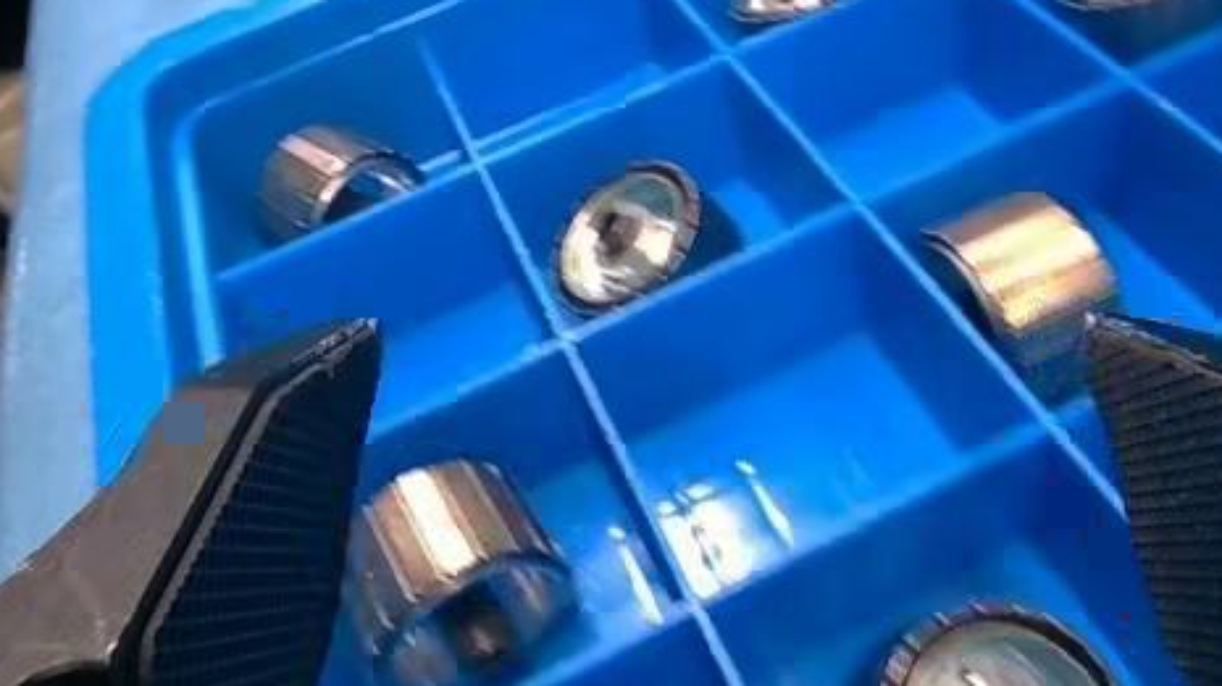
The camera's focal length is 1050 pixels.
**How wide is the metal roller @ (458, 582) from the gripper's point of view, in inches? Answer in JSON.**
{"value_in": 1.2}

